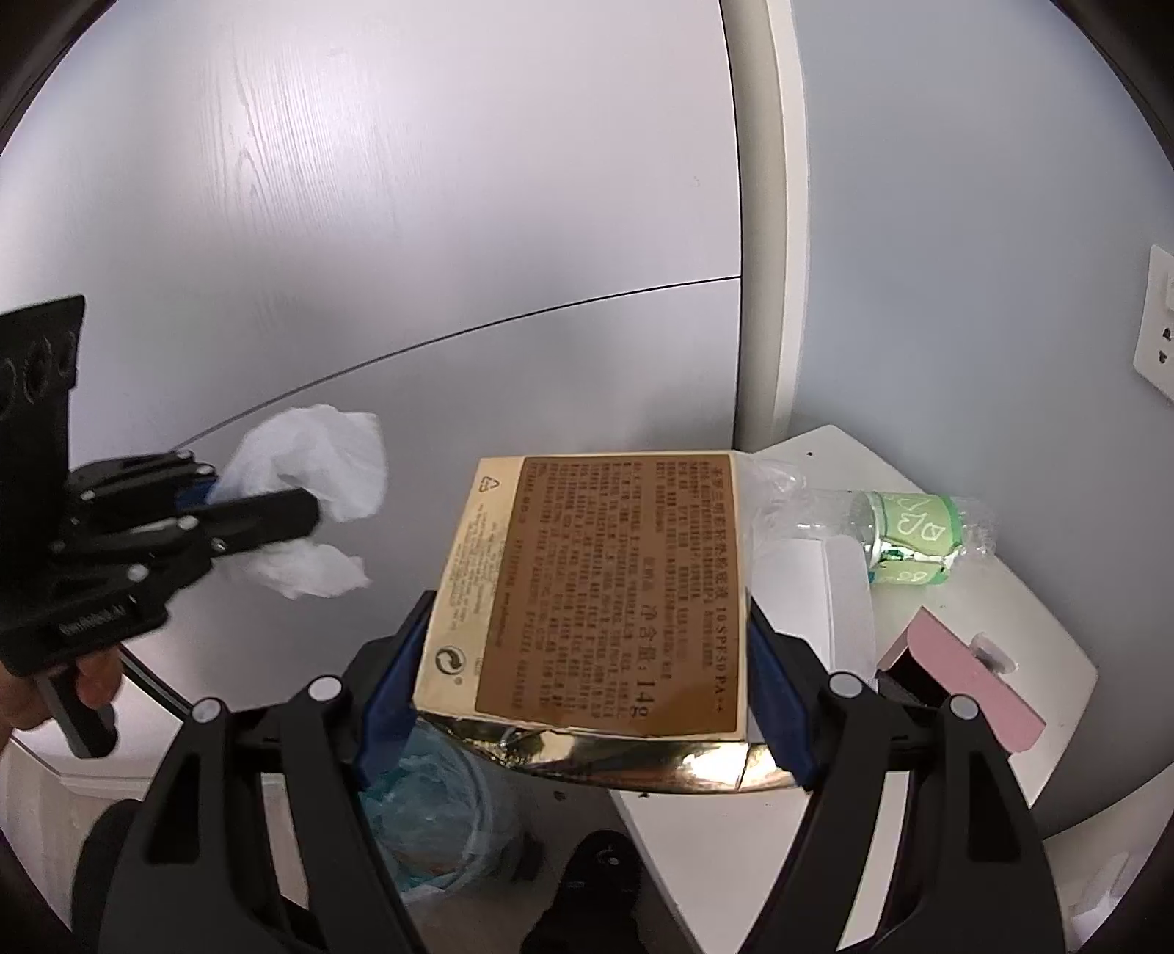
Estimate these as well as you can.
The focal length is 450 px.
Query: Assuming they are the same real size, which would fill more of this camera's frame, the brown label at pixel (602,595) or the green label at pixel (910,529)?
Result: the brown label
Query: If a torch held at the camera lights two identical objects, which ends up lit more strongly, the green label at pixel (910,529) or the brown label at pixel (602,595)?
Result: the brown label
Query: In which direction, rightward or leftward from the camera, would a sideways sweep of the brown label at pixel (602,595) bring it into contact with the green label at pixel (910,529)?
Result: rightward
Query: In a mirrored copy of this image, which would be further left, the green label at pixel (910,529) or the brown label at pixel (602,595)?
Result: the green label
